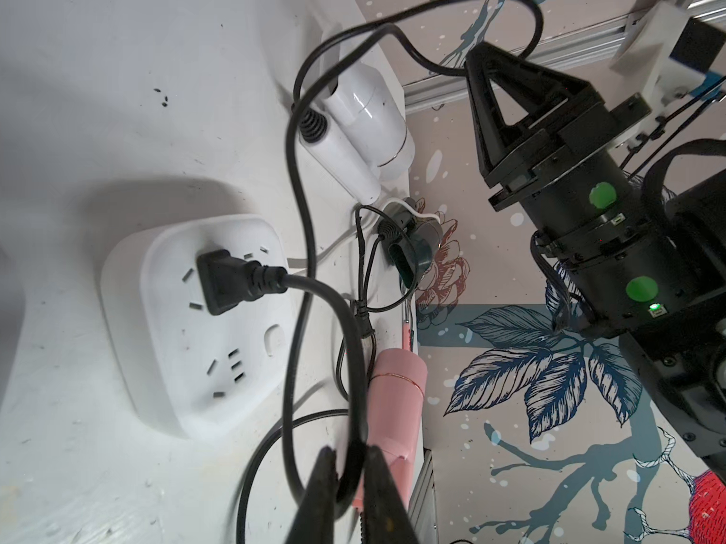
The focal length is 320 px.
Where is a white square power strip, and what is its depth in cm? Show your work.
Position in the image: (203, 364)
Opposite edges: (185, 222), (219, 440)
Apparent span = sqrt((219 - 185)^2 + (440 - 222)^2) = 221 px
Real span ≈ 9.6 cm
Distance from the camera = focal length * real span / apparent span = 320 * 9.6 / 221 = 13.9 cm
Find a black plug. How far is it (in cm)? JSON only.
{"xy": [235, 279], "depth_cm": 14.2}
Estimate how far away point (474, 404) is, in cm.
66.2
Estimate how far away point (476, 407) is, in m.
0.659
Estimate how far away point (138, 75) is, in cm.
15.1
